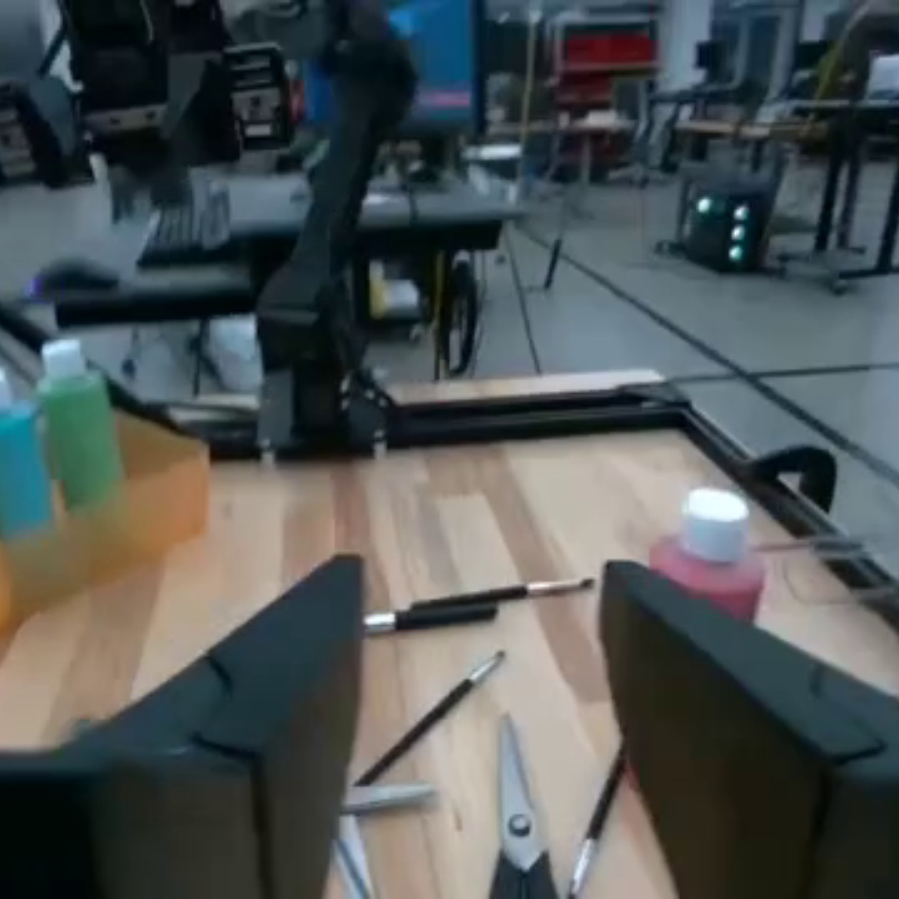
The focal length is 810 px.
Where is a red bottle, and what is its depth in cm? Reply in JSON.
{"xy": [700, 558], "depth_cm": 35.5}
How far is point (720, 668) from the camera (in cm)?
7.2
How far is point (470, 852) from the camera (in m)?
0.383
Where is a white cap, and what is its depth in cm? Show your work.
Location: (712, 510)
Opposite edges: (715, 490), (715, 563)
Size in the image = 563 - 490 = 73 px
Physical size: about 3.2 cm
Distance from the camera = focal length * physical size / size in the image = 810 * 3.2 / 73 = 35.5 cm
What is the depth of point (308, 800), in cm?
7.3
